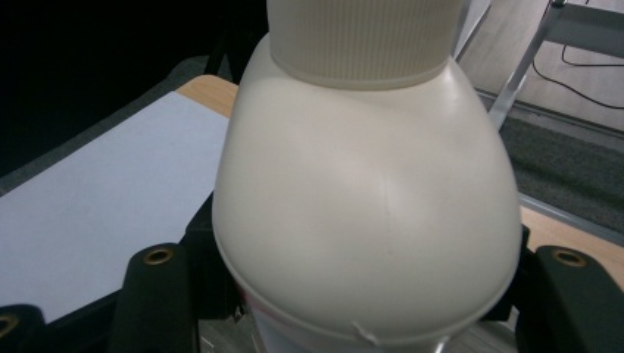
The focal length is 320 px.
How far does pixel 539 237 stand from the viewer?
307mm

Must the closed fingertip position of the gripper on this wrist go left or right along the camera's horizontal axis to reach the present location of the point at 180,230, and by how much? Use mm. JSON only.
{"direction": "left", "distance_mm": 132}

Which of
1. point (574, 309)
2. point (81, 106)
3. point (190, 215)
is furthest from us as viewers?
point (81, 106)

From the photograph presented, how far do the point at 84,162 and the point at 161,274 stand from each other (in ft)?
1.216

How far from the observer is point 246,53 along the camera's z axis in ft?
4.577

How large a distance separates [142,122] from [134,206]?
131 millimetres

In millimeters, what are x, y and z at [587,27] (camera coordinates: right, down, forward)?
(1016, -547, 1169)

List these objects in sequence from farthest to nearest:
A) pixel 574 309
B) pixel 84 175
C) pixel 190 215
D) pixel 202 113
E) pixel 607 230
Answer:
pixel 607 230 > pixel 202 113 > pixel 84 175 > pixel 190 215 > pixel 574 309

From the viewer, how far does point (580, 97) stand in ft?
4.573

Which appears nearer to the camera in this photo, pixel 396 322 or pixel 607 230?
pixel 396 322

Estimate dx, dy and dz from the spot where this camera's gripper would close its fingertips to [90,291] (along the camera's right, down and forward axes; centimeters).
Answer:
(-19.2, 9.0, 15.1)

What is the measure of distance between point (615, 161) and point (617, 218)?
272 mm

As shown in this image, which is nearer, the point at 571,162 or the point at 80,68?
the point at 80,68

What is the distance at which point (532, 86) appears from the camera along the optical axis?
57.31 inches

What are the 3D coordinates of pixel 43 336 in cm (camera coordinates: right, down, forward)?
(-5.1, 3.1, 6.1)

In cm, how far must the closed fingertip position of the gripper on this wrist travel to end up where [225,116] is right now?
33.7

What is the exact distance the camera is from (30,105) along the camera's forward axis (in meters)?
0.981

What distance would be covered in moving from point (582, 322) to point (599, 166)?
1483mm

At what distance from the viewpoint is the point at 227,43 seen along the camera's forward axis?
134.1 cm

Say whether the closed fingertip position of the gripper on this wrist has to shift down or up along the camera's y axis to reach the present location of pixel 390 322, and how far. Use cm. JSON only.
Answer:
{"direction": "down", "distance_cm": 1.9}

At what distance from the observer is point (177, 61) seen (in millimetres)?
1350

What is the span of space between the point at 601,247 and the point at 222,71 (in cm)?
148.4

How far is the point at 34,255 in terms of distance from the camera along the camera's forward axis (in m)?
0.286

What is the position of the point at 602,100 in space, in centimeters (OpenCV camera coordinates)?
(126.0, -32.6, 137.5)

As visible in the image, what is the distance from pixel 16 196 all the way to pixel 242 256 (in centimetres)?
39.4

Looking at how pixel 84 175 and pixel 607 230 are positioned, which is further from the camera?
pixel 607 230

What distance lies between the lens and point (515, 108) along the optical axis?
53.65 inches
